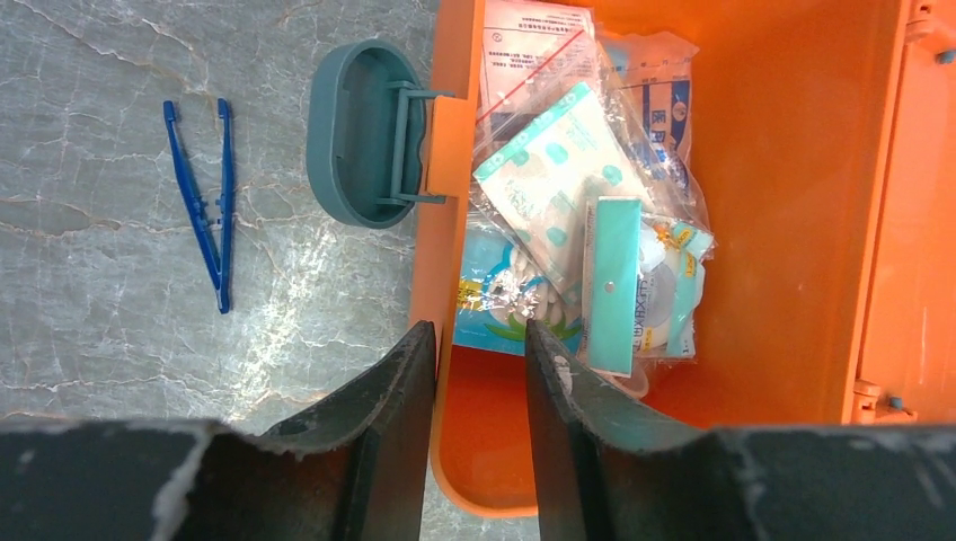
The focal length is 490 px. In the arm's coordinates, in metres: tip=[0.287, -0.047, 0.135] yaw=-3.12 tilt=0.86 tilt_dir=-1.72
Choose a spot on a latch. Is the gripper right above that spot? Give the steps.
Latch: at (930, 33)
Going straight down, the gripper lands at: (455, 311)
Offset right in the picture: about 0.155 m
Offset up in the picture: about 0.098 m
Picture right, in the arm's axes = (cos(yaw), sin(yaw)) = (cos(-3.12), sin(-3.12)) = (-1.000, -0.022)
Picture up, in the arm's axes = (-sin(yaw), cos(yaw)) = (0.022, -1.000)
Move = offset right * picture right + offset up * picture up = 0.155 * (-1.000, -0.022) + 0.098 * (0.022, -1.000) = (-0.153, -0.101) m
Target = tip + move = (0.287, -0.047) + (-0.153, -0.101) = (0.134, -0.148) m
Distance to move = sqrt((-0.153)^2 + (-0.101)^2) = 0.183 m
Lined up (within 0.02 m)? 0.183 >= 0.02, so no
